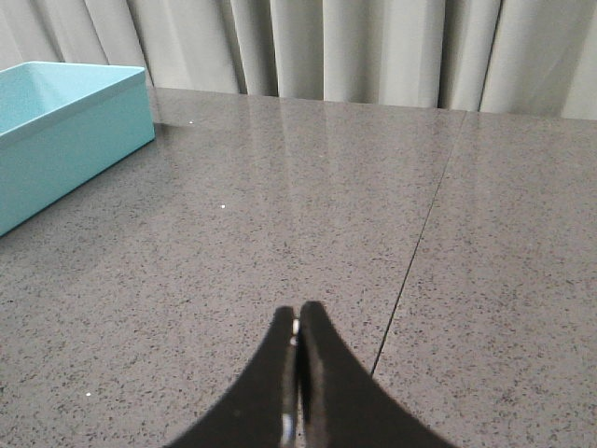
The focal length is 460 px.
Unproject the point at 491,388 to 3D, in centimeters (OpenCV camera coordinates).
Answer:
(12.6, 11.3, 29.9)

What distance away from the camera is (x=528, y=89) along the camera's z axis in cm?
65.3

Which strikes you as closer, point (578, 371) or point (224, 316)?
point (578, 371)

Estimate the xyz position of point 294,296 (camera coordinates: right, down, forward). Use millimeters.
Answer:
(-1, 70, 386)

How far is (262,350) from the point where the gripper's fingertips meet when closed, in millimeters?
29

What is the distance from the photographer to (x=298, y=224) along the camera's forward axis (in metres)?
0.473

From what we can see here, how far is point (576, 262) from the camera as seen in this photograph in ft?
1.287

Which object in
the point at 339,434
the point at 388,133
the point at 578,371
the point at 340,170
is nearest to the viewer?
the point at 339,434

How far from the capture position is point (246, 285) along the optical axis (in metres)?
0.402

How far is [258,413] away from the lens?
0.069 metres

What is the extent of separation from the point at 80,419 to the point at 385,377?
0.670 ft

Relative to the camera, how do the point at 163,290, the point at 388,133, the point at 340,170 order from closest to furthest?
the point at 163,290 < the point at 340,170 < the point at 388,133

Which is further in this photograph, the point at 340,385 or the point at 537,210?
the point at 537,210

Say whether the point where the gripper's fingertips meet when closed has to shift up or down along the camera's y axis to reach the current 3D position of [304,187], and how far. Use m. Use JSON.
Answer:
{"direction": "up", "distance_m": 0.062}

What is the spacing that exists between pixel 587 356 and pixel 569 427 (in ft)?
0.204

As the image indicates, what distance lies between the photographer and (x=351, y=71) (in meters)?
0.743

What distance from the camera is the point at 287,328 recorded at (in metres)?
0.098

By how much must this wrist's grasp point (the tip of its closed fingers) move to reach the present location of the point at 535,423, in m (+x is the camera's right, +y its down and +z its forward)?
(0.141, 0.094, 0.161)

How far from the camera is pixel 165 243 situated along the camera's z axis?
465 mm

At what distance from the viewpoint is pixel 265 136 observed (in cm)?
66.5

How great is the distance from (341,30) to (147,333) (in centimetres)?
54.0

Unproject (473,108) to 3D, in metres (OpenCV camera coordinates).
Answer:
(0.264, -0.155, 0.686)

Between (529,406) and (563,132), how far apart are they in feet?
1.417

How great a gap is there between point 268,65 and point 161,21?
8.30 inches

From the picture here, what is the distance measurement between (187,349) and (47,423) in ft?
0.325

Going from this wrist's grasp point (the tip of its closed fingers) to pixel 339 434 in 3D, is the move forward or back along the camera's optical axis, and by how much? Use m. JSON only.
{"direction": "back", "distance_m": 0.054}
